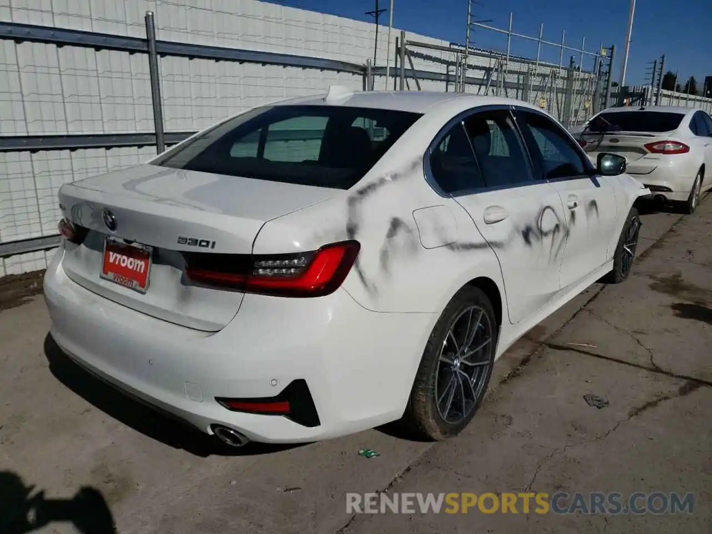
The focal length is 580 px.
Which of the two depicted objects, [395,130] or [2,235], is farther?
[2,235]

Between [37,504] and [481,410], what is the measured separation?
7.00 ft

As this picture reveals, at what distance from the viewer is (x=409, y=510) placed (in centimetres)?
238

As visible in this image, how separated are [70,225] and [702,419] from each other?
131 inches

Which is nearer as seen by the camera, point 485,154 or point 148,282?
point 148,282

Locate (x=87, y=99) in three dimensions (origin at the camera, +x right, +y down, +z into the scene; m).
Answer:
(-2.50, -1.55, 5.36)

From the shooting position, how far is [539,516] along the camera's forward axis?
2357mm

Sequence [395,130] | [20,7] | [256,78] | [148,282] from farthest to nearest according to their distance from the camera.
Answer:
[256,78]
[20,7]
[395,130]
[148,282]

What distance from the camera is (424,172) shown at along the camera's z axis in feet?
8.36

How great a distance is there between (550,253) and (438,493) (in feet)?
5.24

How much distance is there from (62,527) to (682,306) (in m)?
4.69

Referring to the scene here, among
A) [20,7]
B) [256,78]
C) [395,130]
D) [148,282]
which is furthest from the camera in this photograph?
[256,78]

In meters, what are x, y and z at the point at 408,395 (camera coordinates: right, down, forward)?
(0.21, 0.53, 2.38)

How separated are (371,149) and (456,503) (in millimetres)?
1559

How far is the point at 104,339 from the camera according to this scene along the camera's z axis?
2.30 m

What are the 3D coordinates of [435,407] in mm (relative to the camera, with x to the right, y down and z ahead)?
(360, 633, 2602)

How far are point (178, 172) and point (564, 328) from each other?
3.00 m

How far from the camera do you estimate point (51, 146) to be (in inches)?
203

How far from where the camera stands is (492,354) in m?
3.02

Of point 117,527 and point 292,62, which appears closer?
point 117,527

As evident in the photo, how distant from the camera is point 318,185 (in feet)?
7.68

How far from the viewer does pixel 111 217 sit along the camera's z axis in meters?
2.29

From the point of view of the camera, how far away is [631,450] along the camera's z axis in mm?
2787
